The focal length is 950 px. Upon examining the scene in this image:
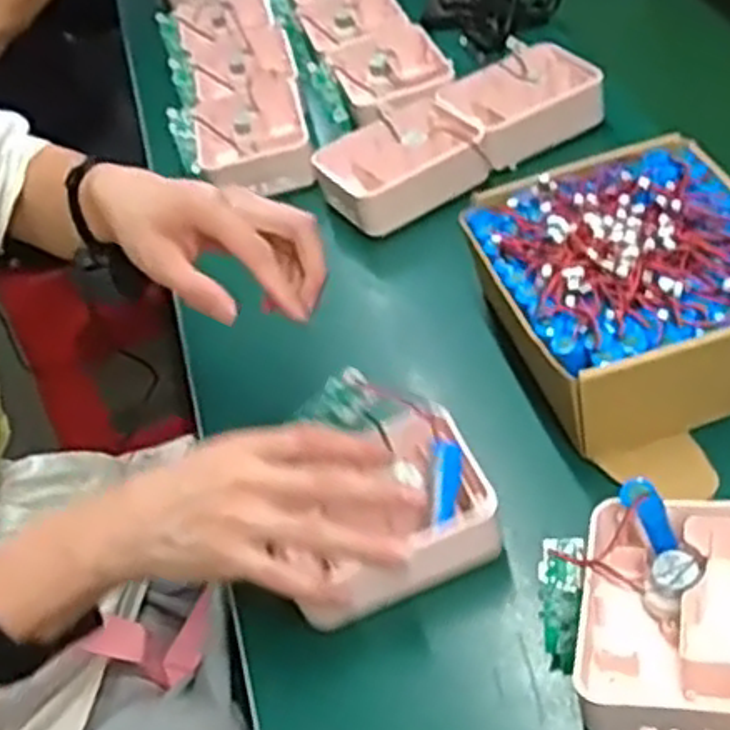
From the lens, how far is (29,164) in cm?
81.6

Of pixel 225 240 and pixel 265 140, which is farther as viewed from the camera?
pixel 265 140

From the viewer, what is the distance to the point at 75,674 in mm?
720

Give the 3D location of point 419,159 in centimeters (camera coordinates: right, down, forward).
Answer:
(5.0, -16.6, 82.9)

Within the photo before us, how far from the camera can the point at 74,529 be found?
0.535m

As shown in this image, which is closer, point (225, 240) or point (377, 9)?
point (225, 240)

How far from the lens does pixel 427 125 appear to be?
86.4 cm

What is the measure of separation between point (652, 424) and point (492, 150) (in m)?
0.342

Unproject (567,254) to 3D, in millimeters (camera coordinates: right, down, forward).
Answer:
(130, -68, 608)

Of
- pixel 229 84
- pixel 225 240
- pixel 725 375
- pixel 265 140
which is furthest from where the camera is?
pixel 229 84

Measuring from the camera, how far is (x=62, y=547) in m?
0.529

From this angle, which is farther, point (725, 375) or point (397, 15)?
point (397, 15)

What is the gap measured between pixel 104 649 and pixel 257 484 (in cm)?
28.1

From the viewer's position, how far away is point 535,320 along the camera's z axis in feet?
1.934

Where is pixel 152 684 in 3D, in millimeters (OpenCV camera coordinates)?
(-167, 256, 752)

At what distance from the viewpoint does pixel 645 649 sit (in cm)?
46.8

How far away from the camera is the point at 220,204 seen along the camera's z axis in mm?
618

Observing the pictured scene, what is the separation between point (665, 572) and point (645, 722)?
0.265ft

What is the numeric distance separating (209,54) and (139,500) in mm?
665

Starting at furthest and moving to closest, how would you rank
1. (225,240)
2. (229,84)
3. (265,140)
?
(229,84) → (265,140) → (225,240)

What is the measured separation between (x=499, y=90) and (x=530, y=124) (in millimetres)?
71

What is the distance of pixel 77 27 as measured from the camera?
58.45 inches

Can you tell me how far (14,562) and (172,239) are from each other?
21.4cm
